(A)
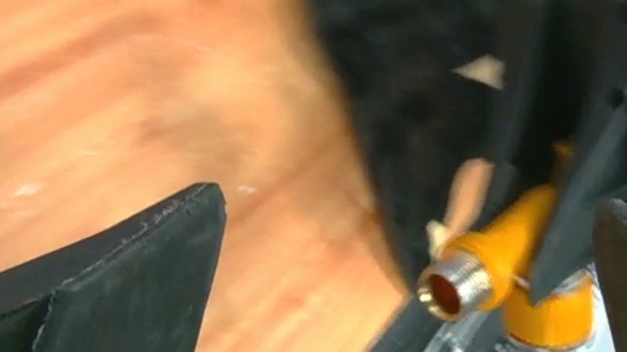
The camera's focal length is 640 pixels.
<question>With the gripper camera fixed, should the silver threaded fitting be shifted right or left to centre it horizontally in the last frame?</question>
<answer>left</answer>
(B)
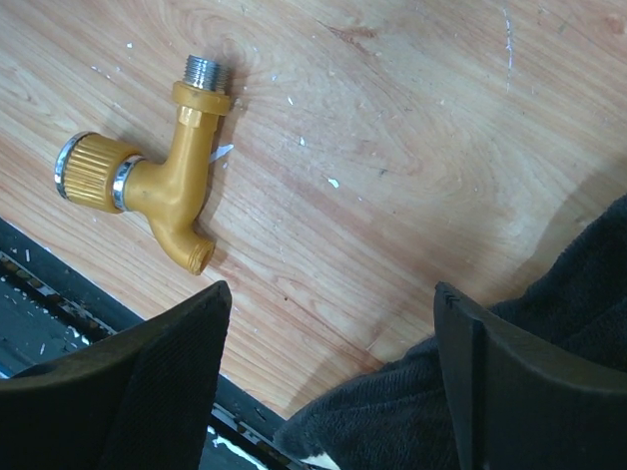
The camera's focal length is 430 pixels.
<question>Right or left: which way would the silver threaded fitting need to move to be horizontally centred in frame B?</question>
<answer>right</answer>
